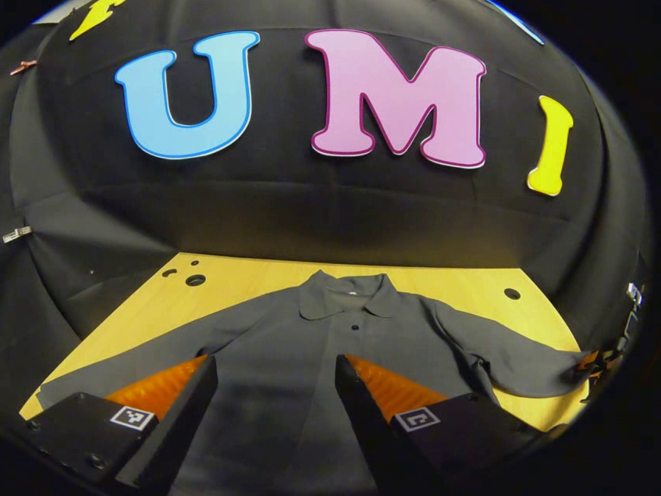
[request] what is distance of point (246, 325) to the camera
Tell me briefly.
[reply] Maybe 42.7 centimeters.
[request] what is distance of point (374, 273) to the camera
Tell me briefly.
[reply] Maybe 62.5 centimeters.
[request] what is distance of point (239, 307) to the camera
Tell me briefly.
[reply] Maybe 46.8 centimeters.
